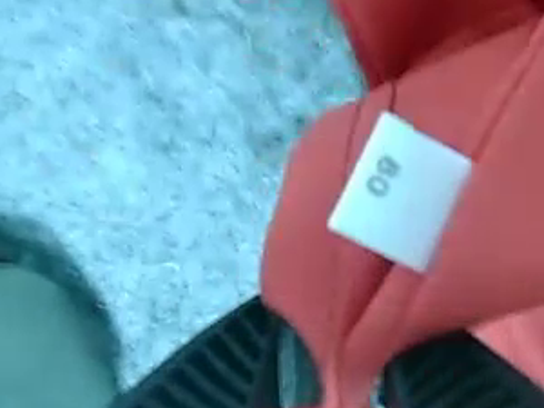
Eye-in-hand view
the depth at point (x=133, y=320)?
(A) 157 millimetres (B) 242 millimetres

B

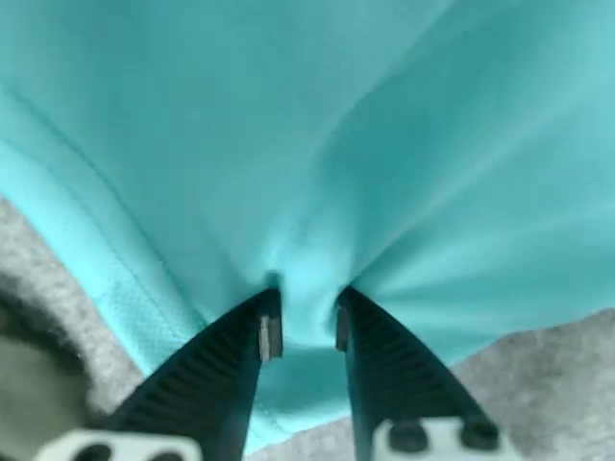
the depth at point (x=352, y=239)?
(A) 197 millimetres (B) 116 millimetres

B

